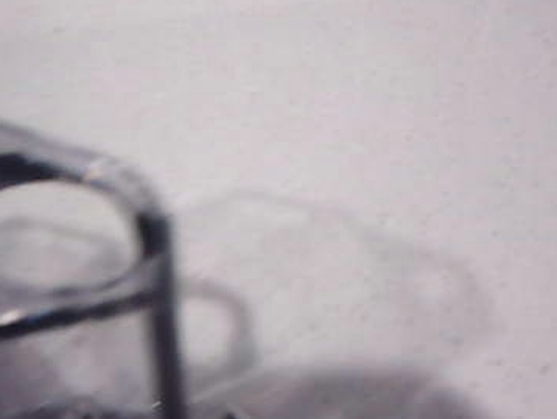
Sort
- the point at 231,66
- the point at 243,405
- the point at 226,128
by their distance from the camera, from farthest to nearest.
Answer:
the point at 231,66, the point at 226,128, the point at 243,405

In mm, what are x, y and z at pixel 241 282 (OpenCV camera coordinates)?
(-10, 20, 196)

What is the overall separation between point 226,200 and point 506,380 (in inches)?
3.61

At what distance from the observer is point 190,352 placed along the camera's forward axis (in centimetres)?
18.2

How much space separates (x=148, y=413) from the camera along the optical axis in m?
0.17

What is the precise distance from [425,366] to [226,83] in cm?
12.8

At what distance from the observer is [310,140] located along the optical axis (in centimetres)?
23.6

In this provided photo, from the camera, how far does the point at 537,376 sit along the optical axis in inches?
6.96

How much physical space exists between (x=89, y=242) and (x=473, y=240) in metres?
0.11

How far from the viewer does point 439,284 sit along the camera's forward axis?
0.20 m

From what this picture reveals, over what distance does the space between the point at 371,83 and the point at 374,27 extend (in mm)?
37

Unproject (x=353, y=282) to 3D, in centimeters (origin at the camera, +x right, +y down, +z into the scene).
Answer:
(2.0, 2.0, 19.6)

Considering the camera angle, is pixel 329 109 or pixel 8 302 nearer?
pixel 8 302

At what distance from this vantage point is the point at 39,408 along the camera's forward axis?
0.17m

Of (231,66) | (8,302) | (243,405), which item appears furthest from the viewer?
(231,66)

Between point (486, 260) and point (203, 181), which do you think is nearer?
point (486, 260)

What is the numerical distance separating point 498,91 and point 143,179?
0.13 metres

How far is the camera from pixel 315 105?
249mm

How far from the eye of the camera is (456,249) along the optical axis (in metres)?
0.20

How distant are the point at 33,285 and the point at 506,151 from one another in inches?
5.90

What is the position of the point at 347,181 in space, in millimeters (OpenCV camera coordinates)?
(21, -9, 222)

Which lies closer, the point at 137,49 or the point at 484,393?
the point at 484,393

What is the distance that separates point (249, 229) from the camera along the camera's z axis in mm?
209
